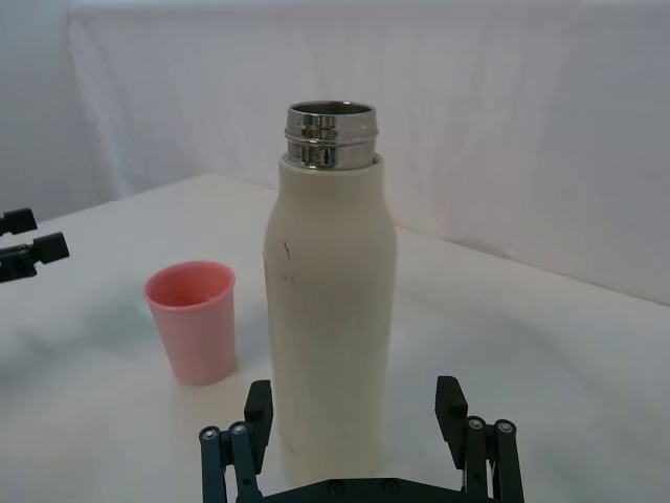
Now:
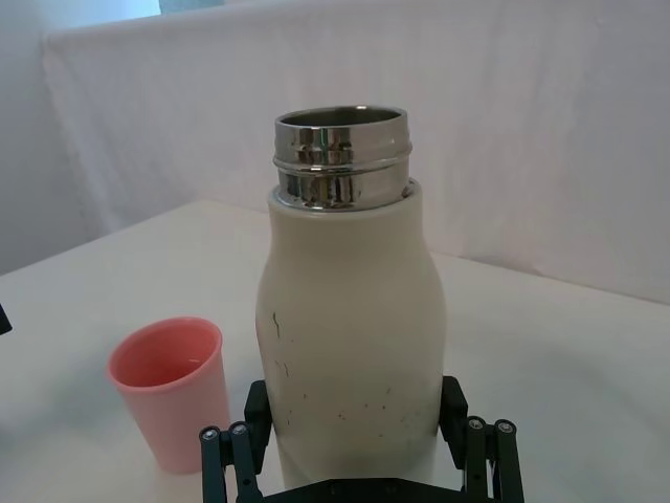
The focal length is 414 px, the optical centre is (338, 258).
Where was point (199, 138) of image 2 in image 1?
[214, 115]
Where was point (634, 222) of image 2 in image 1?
[588, 215]
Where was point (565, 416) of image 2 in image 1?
[508, 365]
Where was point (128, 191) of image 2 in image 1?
[141, 159]
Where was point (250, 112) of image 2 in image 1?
[263, 94]
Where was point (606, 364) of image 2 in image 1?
[550, 330]
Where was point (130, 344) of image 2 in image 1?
[160, 277]
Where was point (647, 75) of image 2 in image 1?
[603, 90]
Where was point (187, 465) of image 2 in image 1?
[201, 378]
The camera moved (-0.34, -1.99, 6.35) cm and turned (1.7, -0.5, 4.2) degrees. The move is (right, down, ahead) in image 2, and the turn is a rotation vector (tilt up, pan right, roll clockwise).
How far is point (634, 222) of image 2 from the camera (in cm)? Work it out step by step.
In image 1: (588, 215)
Lens distortion: small
Corrected for the turn = (588, 215) rotated by (-1.7, 0.5, -4.2) degrees = (589, 209)
Shift in x = 589 - 634 = -45 px
Pixels from centre = 589 - 338 = 251 px
Depth = (focal length × move right - pixels from centre × move ahead) / shift = (414 × (-0.34) - 251 × 6.35) / (-45) = (-140.76 - 1593.85) / (-45) = -1734.61 / (-45) = 38.5 cm
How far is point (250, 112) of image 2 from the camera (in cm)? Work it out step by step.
In image 1: (263, 94)
Lens distortion: small
Corrected for the turn = (263, 94) rotated by (-1.7, 0.5, -4.2) degrees = (256, 114)
Shift in x = 256 - 250 = 6 px, too small to triangulate
Depth ≈ 57.9 cm
